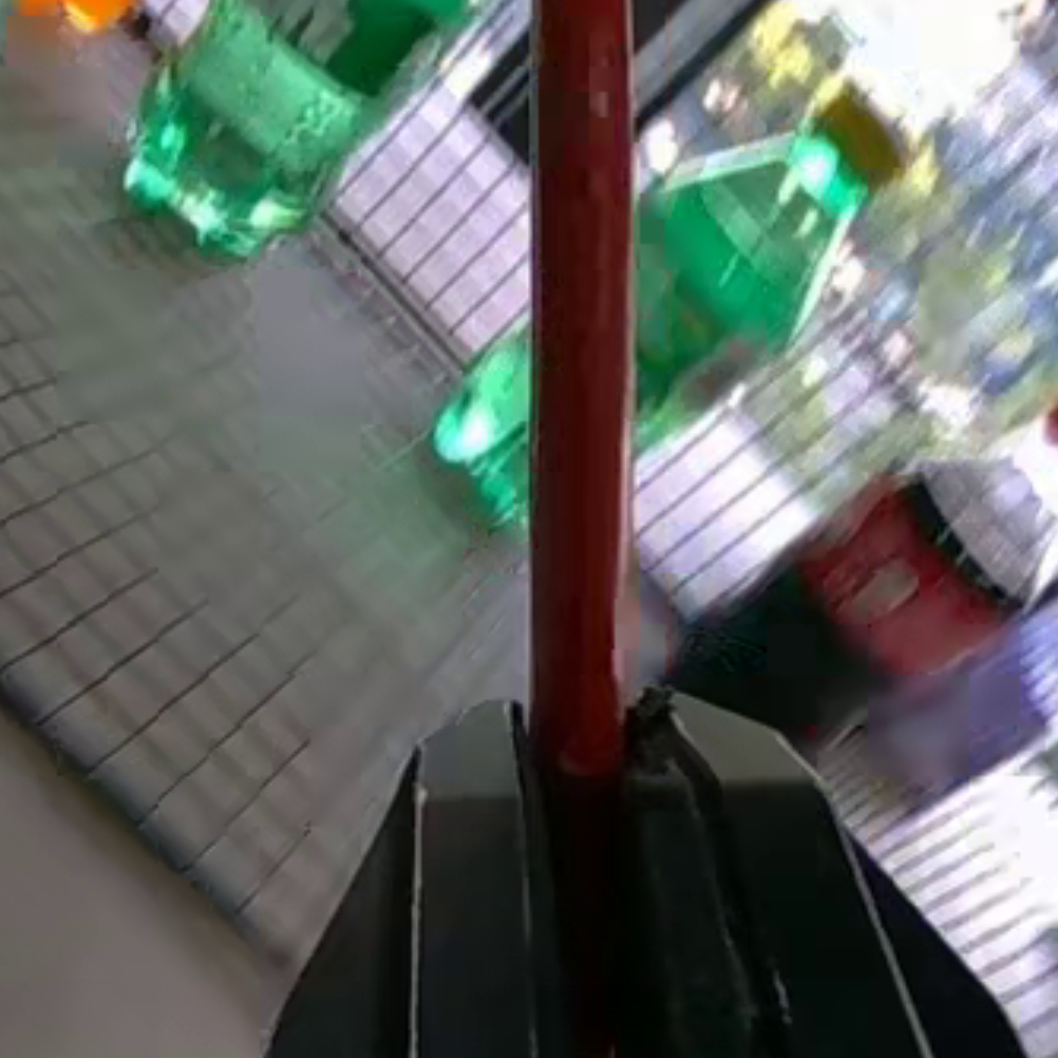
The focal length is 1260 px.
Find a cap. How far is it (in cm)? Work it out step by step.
Location: (875, 134)
Opposite edges: (826, 101), (898, 173)
Apparent span = √((898 - 826)² + (173 - 101)²) = 102 px
Real span ≈ 2.7 cm
Distance from the camera = focal length × real span / apparent span = 1260 × 2.7 / 102 = 33.4 cm
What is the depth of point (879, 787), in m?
0.487
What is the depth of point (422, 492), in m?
0.401
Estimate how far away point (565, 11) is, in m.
0.077
